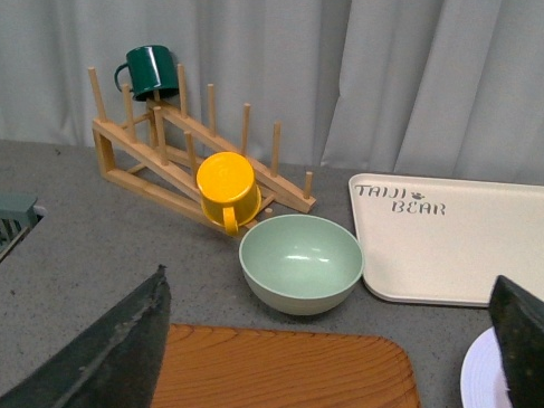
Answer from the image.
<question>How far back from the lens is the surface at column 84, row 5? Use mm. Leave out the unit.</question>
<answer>670</answer>
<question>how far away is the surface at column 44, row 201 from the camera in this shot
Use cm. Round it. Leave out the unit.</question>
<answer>65</answer>
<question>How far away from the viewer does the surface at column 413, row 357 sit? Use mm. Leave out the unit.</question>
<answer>445</answer>
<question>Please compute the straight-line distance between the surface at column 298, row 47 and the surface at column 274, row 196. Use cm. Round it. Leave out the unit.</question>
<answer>22</answer>
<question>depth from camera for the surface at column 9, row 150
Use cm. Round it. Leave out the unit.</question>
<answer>78</answer>
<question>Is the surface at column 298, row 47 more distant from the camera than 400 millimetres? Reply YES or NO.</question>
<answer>YES</answer>
